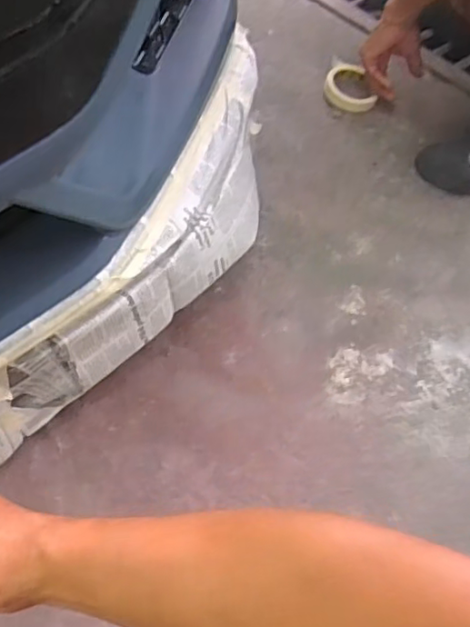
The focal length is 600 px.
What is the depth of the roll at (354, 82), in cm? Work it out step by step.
Edge pixels: (324, 96), (377, 96)
True size ≈ 9.4 cm
Size in the image = 377 - 324 = 53 px
Depth = focal length · true size / size in the image = 600 · 9.4 / 53 = 106.4 cm
